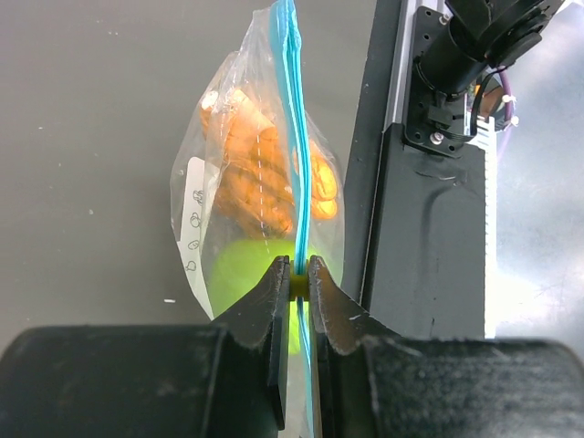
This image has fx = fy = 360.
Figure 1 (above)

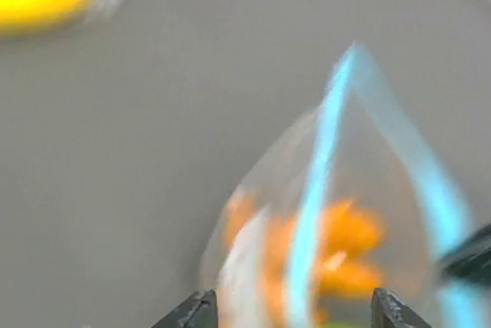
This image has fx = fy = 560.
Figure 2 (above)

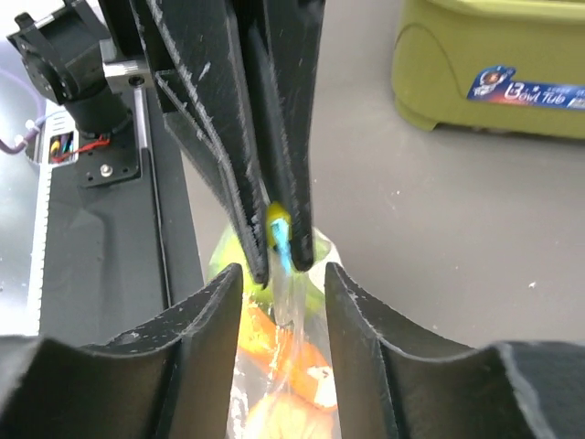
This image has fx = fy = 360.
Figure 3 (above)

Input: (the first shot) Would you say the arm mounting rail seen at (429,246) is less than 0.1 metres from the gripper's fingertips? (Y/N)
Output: N
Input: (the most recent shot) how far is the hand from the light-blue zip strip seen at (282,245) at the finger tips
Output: 0.038 metres
